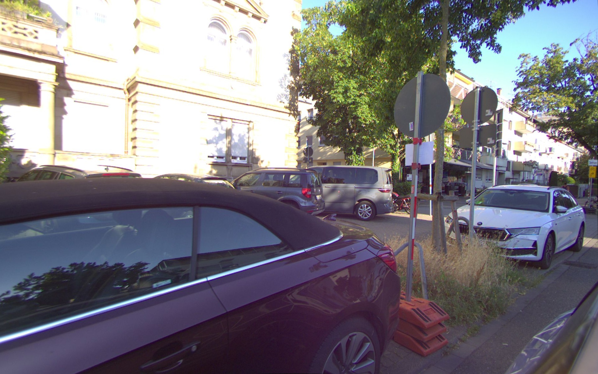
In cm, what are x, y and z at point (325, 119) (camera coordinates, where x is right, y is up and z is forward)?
(163, 324, 1625)

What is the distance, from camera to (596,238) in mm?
8625

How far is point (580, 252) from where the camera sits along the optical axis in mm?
6852

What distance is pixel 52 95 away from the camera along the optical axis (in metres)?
10.6

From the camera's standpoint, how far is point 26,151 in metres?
9.20

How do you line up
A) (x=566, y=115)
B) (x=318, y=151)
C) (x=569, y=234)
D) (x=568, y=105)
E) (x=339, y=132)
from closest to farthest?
(x=569, y=234) < (x=339, y=132) < (x=566, y=115) < (x=568, y=105) < (x=318, y=151)

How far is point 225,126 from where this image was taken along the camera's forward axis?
13.6m

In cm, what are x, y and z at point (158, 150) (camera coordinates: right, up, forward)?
(-511, 118, 1156)

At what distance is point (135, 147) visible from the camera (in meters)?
11.3

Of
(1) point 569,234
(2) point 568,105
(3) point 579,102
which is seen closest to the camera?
(1) point 569,234

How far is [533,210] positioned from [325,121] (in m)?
11.5

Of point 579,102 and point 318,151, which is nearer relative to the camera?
point 579,102

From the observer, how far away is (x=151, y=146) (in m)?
11.4

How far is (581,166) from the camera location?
236ft

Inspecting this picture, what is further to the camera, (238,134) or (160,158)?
(238,134)

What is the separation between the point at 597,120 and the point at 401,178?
11889 mm

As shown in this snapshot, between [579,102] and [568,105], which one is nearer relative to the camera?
[579,102]

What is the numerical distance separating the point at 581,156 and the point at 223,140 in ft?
306

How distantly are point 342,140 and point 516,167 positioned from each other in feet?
132

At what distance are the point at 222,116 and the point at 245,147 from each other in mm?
1755

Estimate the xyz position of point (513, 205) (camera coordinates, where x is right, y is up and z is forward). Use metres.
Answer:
(4.45, -0.44, 6.29)

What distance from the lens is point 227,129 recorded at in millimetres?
13585

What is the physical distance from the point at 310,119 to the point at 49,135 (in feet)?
38.0
